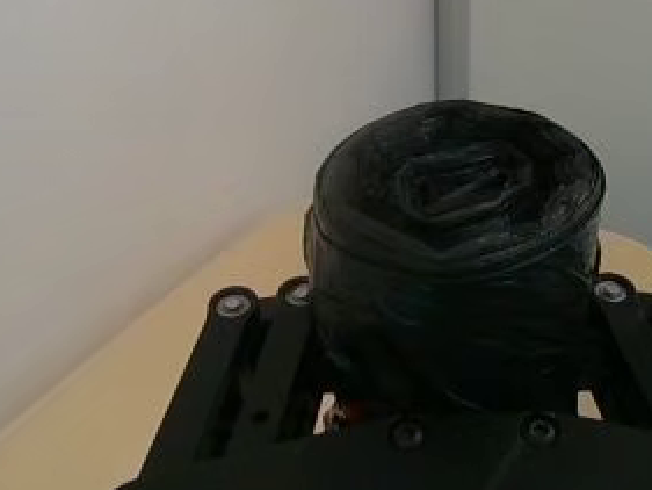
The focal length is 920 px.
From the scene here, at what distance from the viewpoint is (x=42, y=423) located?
1.350 feet

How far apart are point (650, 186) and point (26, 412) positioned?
482mm

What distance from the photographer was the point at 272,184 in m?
0.568

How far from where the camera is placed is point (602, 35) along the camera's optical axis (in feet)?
2.165

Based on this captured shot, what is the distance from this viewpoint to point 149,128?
0.457 meters

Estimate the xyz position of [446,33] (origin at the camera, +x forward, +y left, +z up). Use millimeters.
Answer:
(709, -96, 167)

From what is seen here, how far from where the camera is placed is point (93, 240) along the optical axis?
17.45 inches

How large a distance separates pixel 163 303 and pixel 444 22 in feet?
1.131

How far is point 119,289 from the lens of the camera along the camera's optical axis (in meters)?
0.466

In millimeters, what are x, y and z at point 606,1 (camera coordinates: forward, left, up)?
(648, -208, 180)

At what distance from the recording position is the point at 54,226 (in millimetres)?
419

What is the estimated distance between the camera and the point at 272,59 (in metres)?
0.536

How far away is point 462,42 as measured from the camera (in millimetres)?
706

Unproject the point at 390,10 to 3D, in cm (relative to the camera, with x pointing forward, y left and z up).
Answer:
(65.3, -4.7, 17.1)
